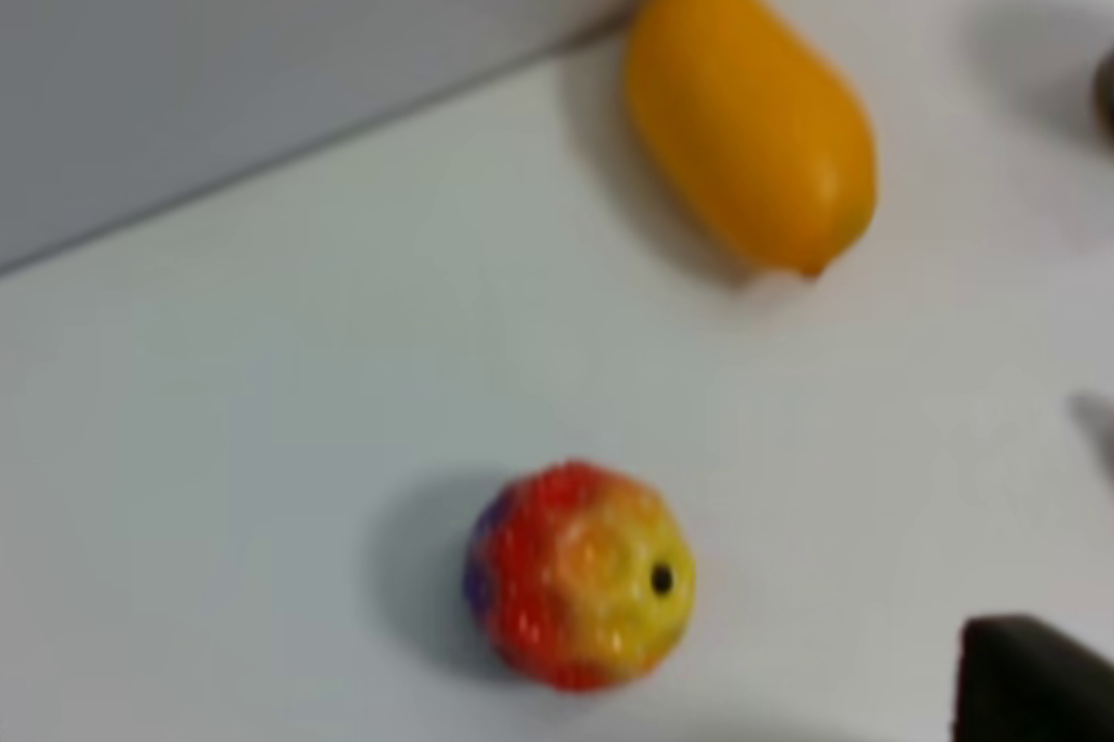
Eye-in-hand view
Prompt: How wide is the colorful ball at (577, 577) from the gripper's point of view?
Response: 6.5 cm.

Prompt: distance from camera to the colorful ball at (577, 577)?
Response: 36.9 cm.

